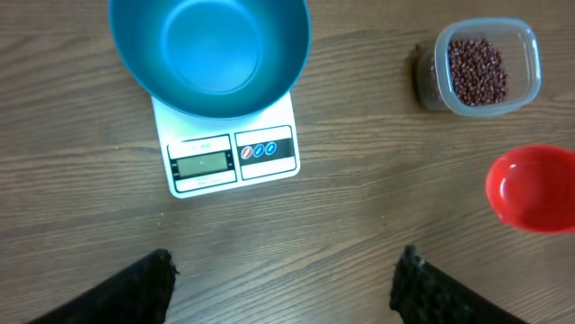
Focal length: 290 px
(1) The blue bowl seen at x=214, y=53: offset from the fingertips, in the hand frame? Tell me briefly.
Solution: 7.8 centimetres left, 4.1 centimetres up and 25.4 centimetres forward, gripper frame.
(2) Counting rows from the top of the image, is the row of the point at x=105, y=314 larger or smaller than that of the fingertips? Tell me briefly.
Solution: The row number is larger for the point at x=105, y=314.
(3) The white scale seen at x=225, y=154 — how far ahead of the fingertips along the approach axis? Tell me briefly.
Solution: Roughly 22.8 centimetres.
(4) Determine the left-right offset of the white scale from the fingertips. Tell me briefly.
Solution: Maybe 7.1 centimetres left.
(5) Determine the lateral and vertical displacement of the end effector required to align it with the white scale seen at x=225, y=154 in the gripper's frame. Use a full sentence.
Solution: It's 7.1 centimetres left and 6.4 centimetres down in the gripper's frame.
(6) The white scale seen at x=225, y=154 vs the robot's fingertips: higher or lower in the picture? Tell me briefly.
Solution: The white scale seen at x=225, y=154 is higher in the picture.
